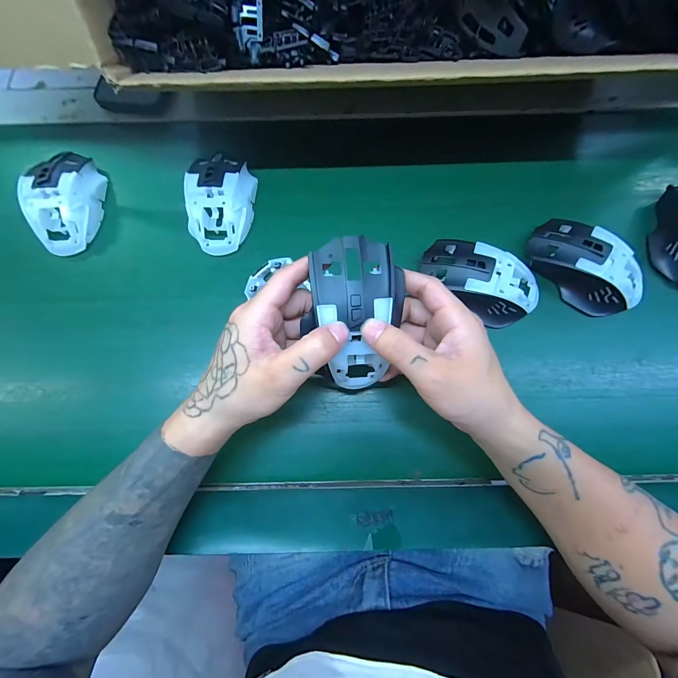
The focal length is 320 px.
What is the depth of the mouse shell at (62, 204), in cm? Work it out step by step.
Edge pixels: (64, 151), (64, 257)
True size ≈ 11.1 cm
Size in the image = 257 - 151 = 106 px
Depth = focal length * true size / size in the image = 320 * 11.1 / 106 = 33.5 cm
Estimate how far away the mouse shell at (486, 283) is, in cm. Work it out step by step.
Edge pixels: (438, 239), (527, 314)
True size ≈ 11.2 cm
Size in the image = sqrt((527 - 438)^2 + (314 - 239)^2) = 116 px
Depth = focal length * true size / size in the image = 320 * 11.2 / 116 = 30.9 cm
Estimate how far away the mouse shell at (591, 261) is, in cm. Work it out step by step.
Edge pixels: (530, 267), (640, 268)
True size ≈ 10.6 cm
Size in the image = sqrt((640 - 530)^2 + (268 - 267)^2) = 110 px
Depth = focal length * true size / size in the image = 320 * 10.6 / 110 = 30.8 cm
